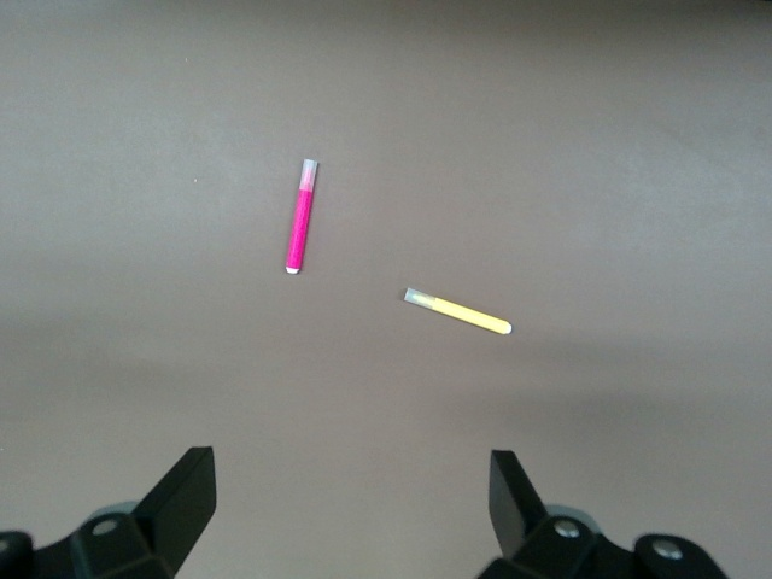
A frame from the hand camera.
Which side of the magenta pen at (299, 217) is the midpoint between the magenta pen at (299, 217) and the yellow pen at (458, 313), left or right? right
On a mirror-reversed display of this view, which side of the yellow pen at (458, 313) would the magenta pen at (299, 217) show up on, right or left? right
